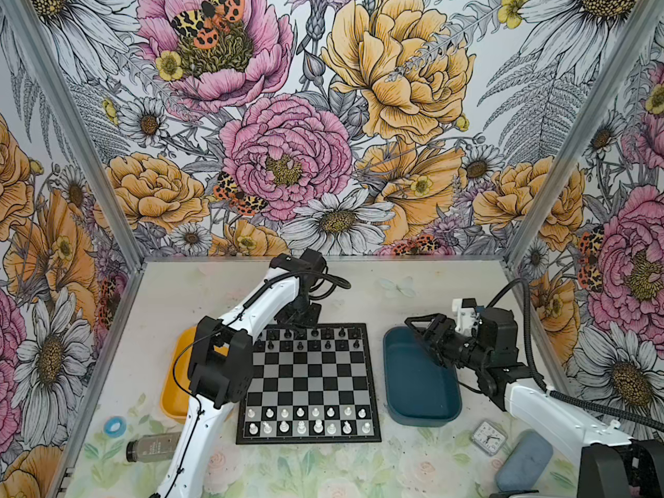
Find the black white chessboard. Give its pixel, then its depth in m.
(306, 383), 0.947 m
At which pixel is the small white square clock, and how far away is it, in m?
(487, 436), 0.863 m
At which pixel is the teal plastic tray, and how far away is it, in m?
(422, 390), 0.930 m
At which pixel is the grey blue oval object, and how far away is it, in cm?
(524, 465), 81.2 cm
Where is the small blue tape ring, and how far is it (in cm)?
(115, 426), 89.0 cm
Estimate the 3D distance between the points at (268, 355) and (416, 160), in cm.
63.0
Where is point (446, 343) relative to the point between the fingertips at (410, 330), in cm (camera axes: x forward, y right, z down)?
-9.2, 4.7, 1.8
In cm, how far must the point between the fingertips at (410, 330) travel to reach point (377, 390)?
18.0
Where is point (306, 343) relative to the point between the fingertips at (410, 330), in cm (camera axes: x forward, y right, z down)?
14.6, -22.9, 4.6
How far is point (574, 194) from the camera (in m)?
1.002
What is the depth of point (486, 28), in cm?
80.6
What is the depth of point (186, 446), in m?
0.648
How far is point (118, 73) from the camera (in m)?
0.860
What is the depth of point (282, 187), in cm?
107.7
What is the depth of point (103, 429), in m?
0.885
